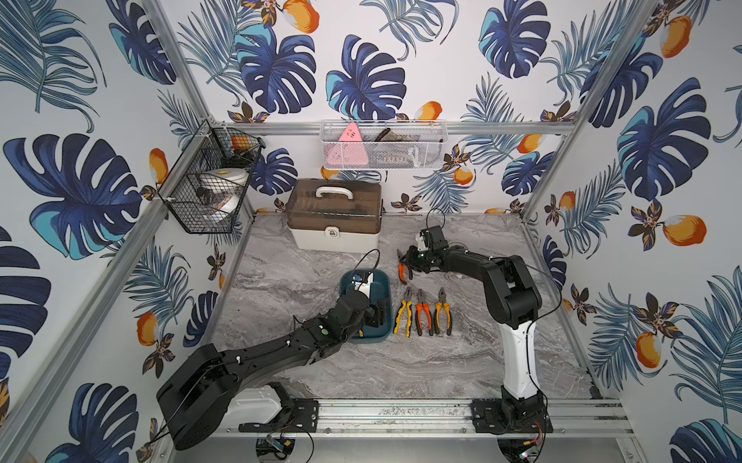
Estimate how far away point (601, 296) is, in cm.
85.6
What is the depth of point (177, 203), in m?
0.759
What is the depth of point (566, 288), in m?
1.020
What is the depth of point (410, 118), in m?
0.945
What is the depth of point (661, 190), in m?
0.674
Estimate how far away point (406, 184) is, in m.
1.155
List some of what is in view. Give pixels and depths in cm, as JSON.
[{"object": "orange long nose pliers", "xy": [419, 306], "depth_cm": 95.9}, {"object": "orange black cutting pliers", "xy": [442, 302], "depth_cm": 96.2}, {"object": "black wire basket", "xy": [207, 188], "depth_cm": 82.4}, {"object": "white brown toolbox", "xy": [324, 215], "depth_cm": 95.2}, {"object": "pink triangle card", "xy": [348, 151], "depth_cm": 88.5}, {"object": "white bowl in basket", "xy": [216, 186], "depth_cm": 81.8}]
